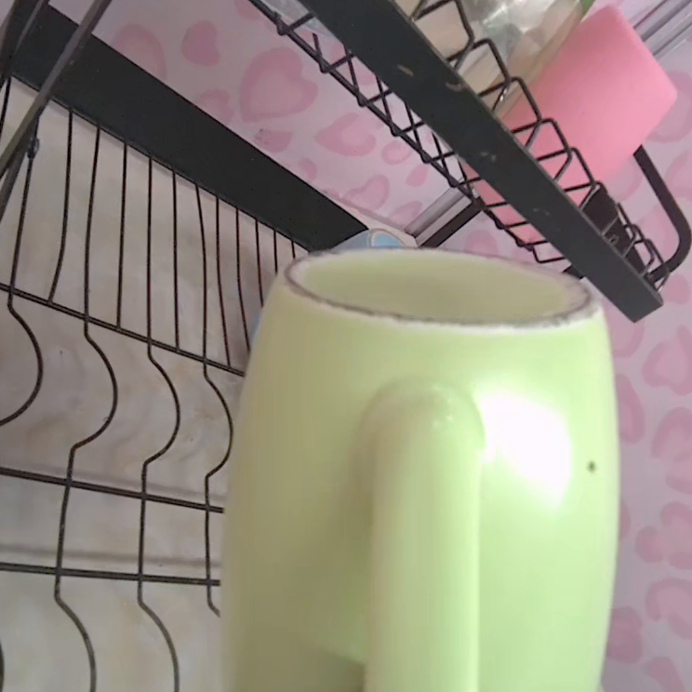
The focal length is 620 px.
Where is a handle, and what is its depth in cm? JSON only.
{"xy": [420, 429], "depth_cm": 8.1}
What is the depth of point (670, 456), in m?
0.656
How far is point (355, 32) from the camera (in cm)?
17.7
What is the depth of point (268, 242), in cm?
50.0
